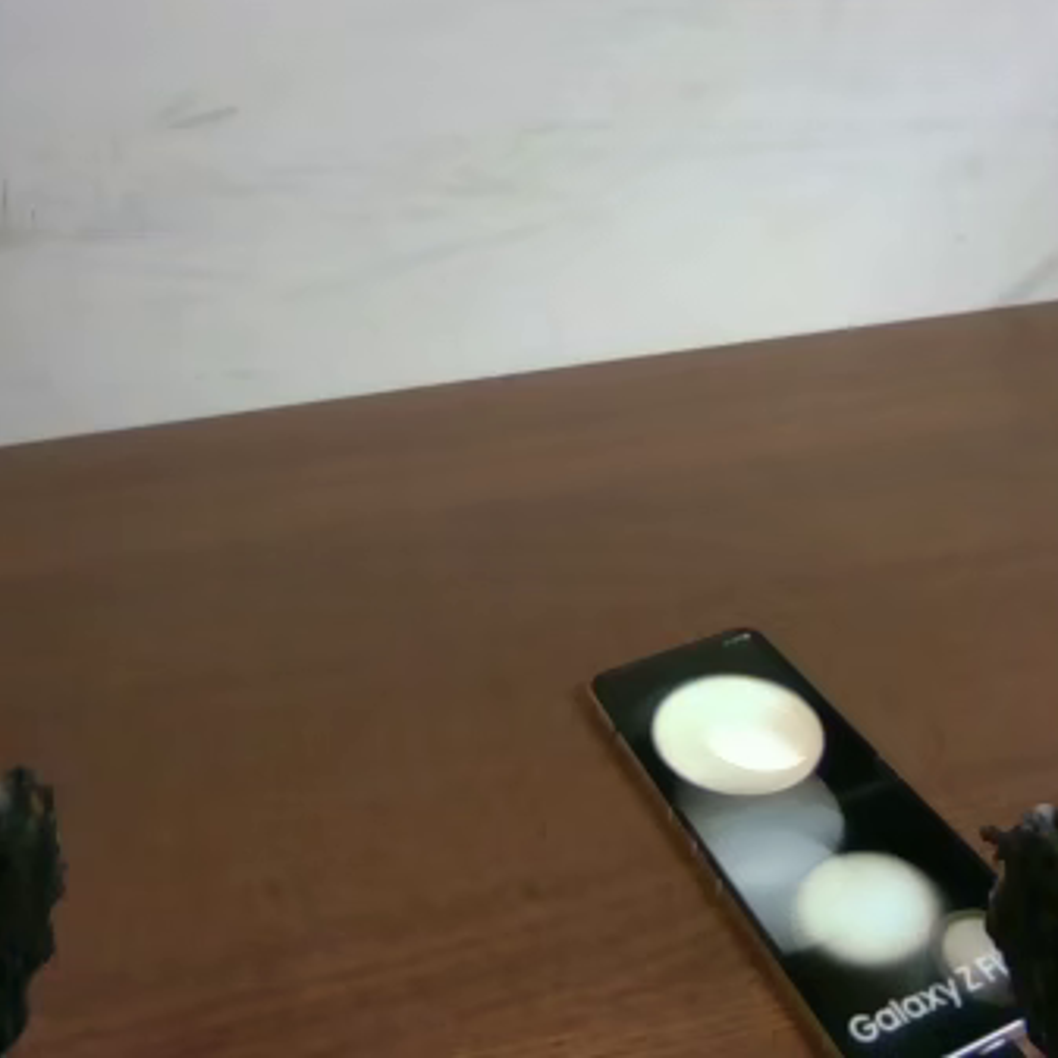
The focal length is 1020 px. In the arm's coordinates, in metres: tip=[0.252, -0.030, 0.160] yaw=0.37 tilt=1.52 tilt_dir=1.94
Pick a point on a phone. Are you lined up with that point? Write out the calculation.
Phone: pixel (783, 842)
Spot straight below the gripper: below the image
Offset right in the image ≈ 0.055 m
Offset up in the image ≈ 0.146 m
Image right, in the arm's axes = (cos(yaw), sin(yaw)) = (cos(0.37), sin(0.37)) = (0.932, 0.362)
Image up, in the arm's axes = (-sin(yaw), cos(yaw)) = (-0.362, 0.932)
Move = offset right * image right + offset up * image up = 0.055 * (0.932, 0.362) + 0.146 * (-0.362, 0.932) = (-0.002, 0.156) m
Target = tip + move = (0.252, -0.030) + (-0.002, 0.156) = (0.250, 0.126) m
Length of the move = sqrt((-0.002)^2 + 0.156^2) = 0.156 m
Lined up (within 0.02 m)? 0.156 >= 0.02, so no
